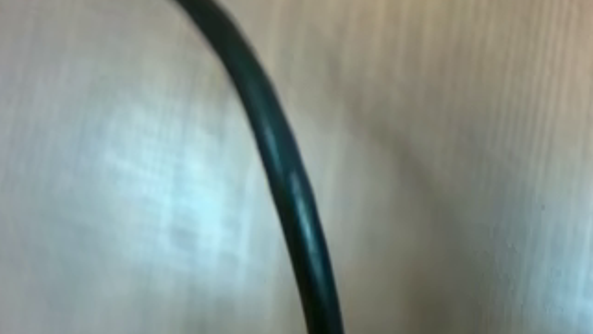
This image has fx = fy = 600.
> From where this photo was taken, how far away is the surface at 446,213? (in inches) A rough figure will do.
About 10 inches
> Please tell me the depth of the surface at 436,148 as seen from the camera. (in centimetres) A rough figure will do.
About 24 centimetres
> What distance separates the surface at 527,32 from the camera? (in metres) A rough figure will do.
About 0.24 metres
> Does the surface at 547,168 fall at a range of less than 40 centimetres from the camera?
Yes
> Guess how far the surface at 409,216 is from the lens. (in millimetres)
About 242 millimetres
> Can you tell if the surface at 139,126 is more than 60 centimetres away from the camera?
No
